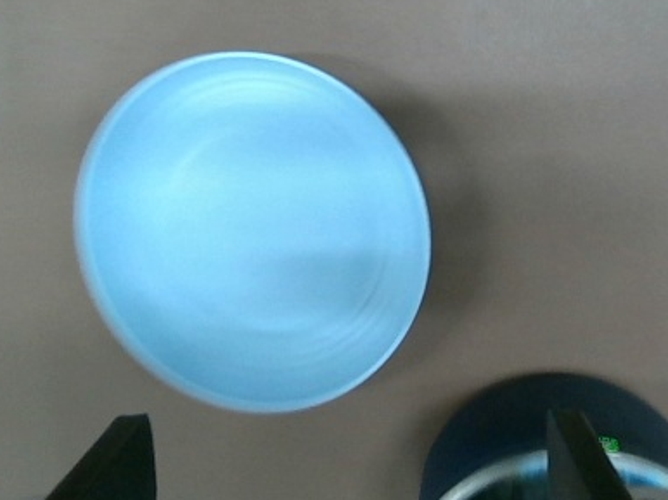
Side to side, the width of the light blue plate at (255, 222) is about 7.9 inches.
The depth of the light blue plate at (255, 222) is 15.1 inches.
